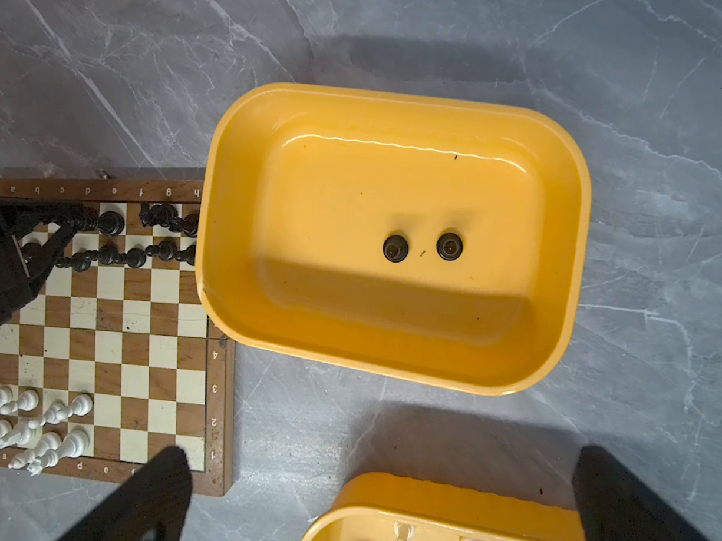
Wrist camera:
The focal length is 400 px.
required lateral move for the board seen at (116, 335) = left
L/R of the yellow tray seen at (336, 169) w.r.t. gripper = left
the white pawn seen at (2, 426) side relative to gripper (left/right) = left
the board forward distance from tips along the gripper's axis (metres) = 0.206
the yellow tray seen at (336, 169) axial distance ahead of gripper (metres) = 0.247
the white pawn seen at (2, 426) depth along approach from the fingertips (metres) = 0.181
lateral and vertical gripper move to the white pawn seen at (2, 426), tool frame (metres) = 0.324 to the left and 0.202 down
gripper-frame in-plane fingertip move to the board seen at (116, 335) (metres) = 0.219 to the left and 0.131 down
